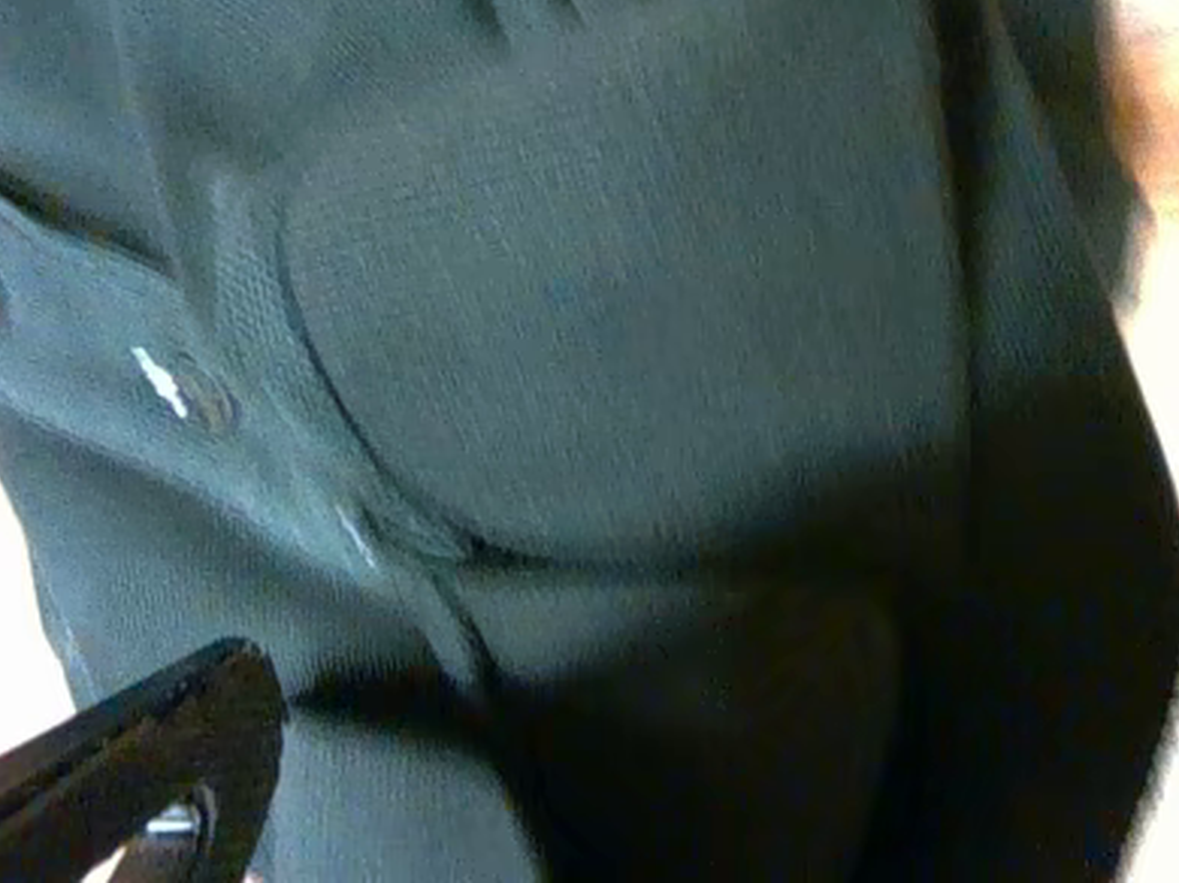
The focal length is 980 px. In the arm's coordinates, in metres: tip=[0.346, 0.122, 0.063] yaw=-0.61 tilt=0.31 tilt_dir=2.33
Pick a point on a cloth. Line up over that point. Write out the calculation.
Cloth: at (421, 415)
Spot straight below the gripper: (796, 564)
Error right in the image ≈ -0.044 m
Error up in the image ≈ 0.016 m
Image right, in the arm's axes = (cos(yaw), sin(yaw)) = (cos(-0.61), sin(-0.61)) = (0.820, -0.573)
Image up, in the arm's axes = (-sin(yaw), cos(yaw)) = (0.573, 0.820)
Move = error right · image right + error up · image up = -0.044 · (0.820, -0.573) + 0.016 · (0.573, 0.820) = (-0.027, 0.038) m
New position = tip + move = (0.346, 0.122) + (-0.027, 0.038) = (0.319, 0.160) m
Length of the move = √((-0.027)² + 0.038²) = 0.047 m
Already lined up (within 0.02 m)? 0.047 ≥ 0.02, so no
